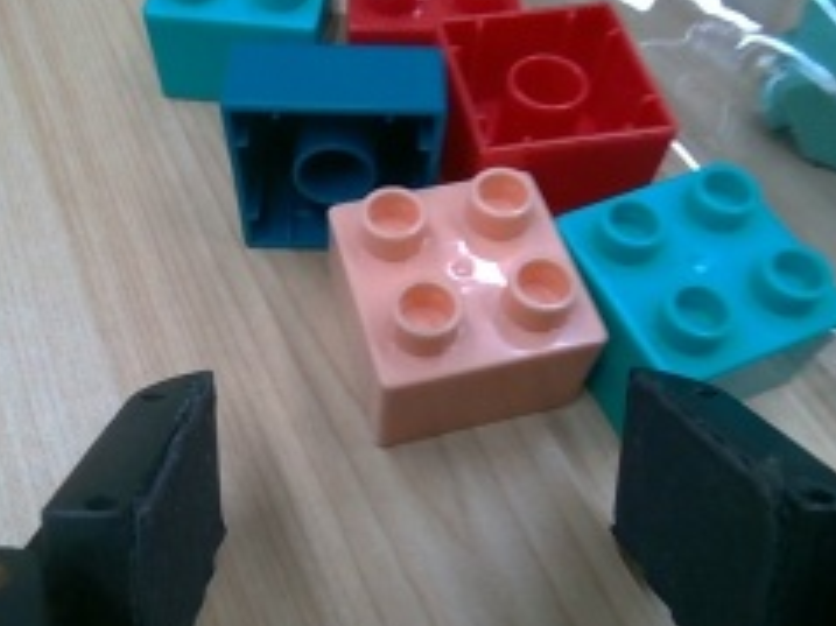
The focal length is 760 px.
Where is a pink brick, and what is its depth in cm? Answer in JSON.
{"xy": [463, 292], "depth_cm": 10.4}
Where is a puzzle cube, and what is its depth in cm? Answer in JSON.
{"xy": [715, 292], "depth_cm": 10.2}
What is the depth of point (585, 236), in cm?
11.0
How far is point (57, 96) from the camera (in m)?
0.15
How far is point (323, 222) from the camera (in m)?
0.13
